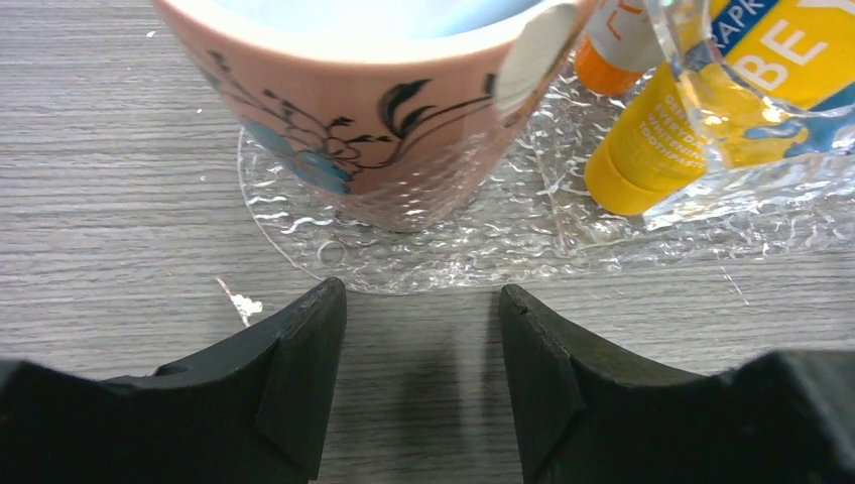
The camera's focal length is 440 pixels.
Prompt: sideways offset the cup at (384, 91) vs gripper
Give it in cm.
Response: 0.4 centimeters to the left.

